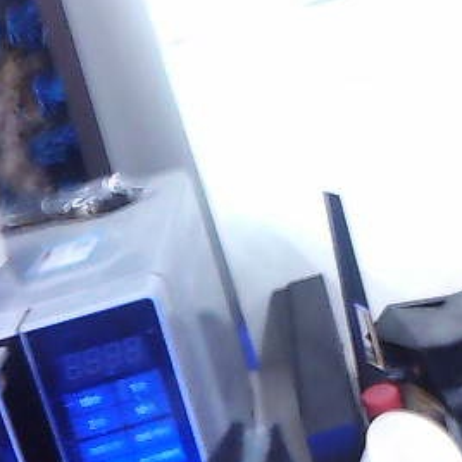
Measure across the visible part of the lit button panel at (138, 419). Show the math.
Real size ≈ 7.5 cm
Opposite edges: (57, 445), (185, 405)
Size in pixels = √((185 - 57)² + (445 - 405)²) = 134 px
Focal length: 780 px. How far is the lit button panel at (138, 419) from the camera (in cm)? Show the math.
Distance = focal length · real size / size in pixels = 780 · 7.5 / 134 = 43.7 cm
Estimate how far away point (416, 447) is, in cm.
56.7
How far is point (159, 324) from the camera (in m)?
0.451
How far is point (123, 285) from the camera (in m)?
0.471
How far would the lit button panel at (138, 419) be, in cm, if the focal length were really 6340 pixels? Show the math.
Distance = focal length · real size / size in pixels = 6340 · 7.5 / 134 = 354.9 cm
